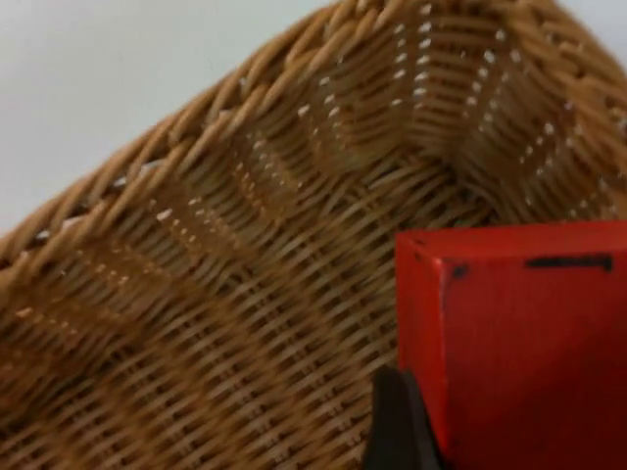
Please give distance of the red cube at (530, 344) from point (617, 67). No need to be exact.
Around 96mm.
Give me the depth of the red cube at (530, 344). No need to be exact.
Around 91mm.
Estimate how far from the lens point (601, 50) is. No need to be exact.
Around 152mm.
From where this photo was taken, how far away is point (275, 440)? No need to be exact.
Around 199mm.
